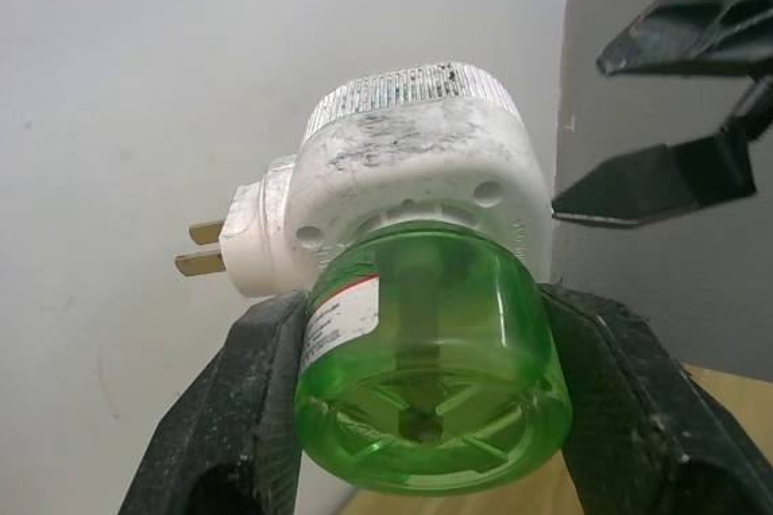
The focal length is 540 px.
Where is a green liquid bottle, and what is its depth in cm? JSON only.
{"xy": [431, 392], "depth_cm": 7.3}
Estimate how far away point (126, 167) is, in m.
0.198
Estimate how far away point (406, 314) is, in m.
0.072
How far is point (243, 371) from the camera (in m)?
0.068
